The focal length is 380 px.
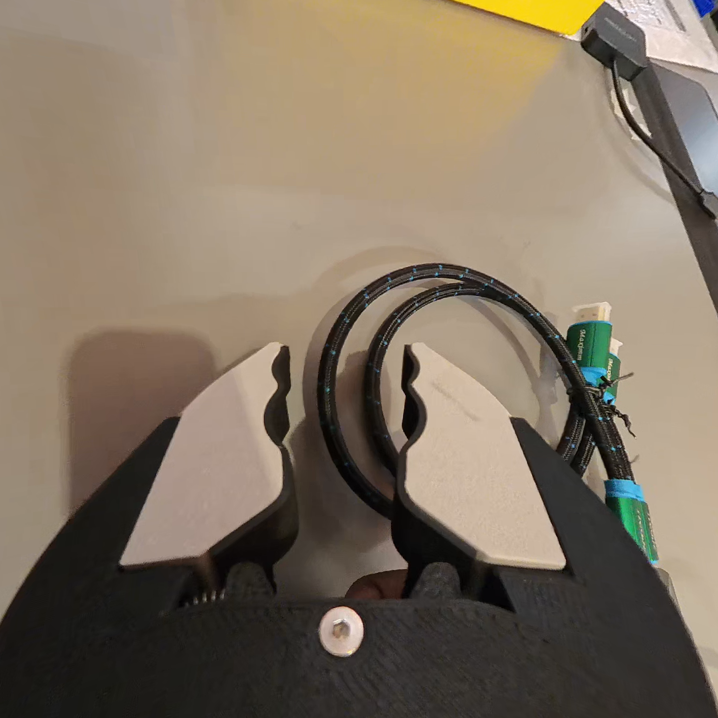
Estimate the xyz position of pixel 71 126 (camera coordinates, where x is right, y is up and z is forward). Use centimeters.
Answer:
(-11.8, 9.5, 15.3)

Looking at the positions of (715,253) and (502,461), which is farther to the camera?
(715,253)

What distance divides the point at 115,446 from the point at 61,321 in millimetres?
49

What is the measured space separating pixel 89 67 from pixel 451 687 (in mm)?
242

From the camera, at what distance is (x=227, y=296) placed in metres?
0.154

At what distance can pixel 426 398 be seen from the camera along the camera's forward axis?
0.099m

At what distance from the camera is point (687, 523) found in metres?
0.208

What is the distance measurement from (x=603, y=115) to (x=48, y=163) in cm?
38.2

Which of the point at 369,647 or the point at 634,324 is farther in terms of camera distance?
the point at 634,324

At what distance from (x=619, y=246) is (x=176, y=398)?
0.294 meters

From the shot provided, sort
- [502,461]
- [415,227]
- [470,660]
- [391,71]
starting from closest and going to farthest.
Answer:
[470,660]
[502,461]
[415,227]
[391,71]

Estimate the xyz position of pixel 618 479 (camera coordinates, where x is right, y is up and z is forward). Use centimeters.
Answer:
(10.8, -5.1, 15.8)

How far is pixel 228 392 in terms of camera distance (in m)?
0.101

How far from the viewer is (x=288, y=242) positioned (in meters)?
0.173

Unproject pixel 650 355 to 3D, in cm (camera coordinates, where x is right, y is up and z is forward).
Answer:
(18.3, 0.1, 24.2)

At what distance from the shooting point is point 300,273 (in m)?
0.170

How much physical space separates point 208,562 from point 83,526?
2.5 cm

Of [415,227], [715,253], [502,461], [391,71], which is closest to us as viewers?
[502,461]

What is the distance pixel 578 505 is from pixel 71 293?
166 mm

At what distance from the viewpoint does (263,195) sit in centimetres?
17.6

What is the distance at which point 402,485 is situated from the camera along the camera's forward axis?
7.4cm

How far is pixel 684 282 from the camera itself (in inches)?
11.10

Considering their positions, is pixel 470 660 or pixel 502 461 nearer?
pixel 470 660
